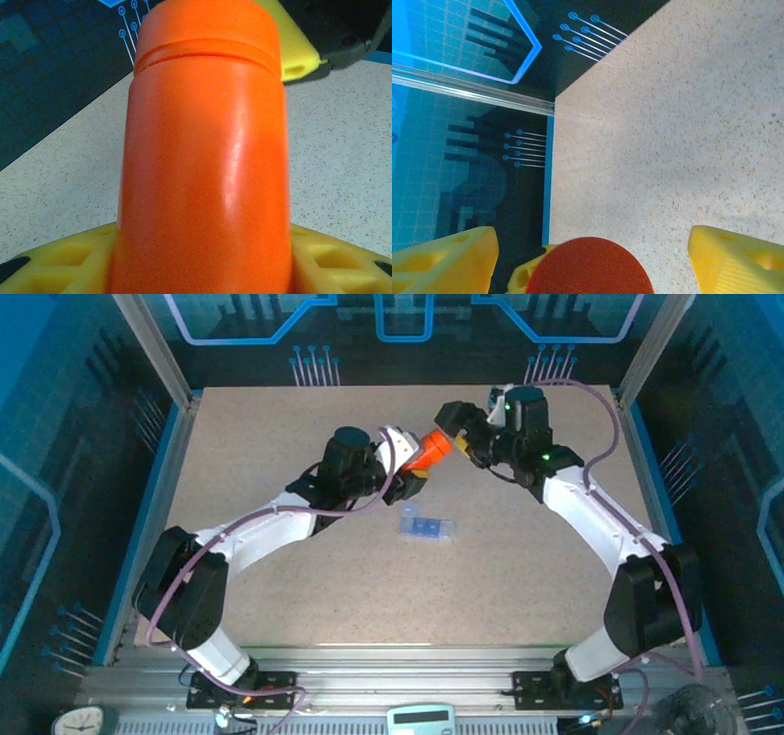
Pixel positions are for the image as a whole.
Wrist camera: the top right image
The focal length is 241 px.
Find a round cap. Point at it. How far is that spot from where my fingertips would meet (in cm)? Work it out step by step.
Where the fingertips would meet: pixel (592, 238), depth ≈ 9.3 cm
Round cap: pixel (589, 269), depth ≈ 9.3 cm
Forward = object depth − fingertip depth = 9.3 − 9.3 = 0.0 cm
Right of the fingertips ≈ -0.1 cm
Down from the fingertips ≈ 1.2 cm
Straight-line distance = √(forward² + right² + down²) = √(0.0² + (-0.1)² + 1.2²) = 1.2 cm
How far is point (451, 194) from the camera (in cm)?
66.9
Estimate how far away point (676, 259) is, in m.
0.34
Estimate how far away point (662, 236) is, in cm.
36.8
